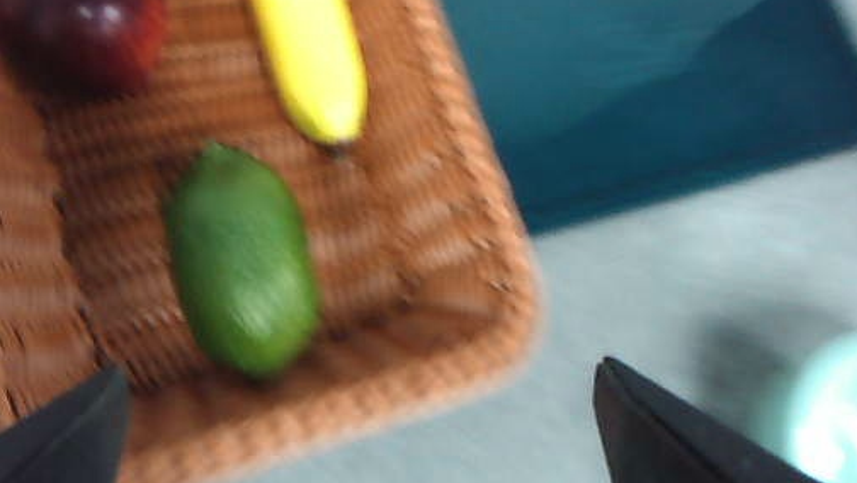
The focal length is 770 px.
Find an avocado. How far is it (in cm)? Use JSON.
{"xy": [240, 261], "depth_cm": 26.4}
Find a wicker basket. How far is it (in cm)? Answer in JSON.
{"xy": [512, 300], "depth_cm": 28.4}
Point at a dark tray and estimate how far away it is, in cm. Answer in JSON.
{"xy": [643, 45], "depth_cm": 40.8}
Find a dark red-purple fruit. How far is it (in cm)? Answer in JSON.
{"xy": [77, 9], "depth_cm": 27.1}
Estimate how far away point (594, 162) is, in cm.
38.0
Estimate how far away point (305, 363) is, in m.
0.30
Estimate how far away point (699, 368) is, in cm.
36.2
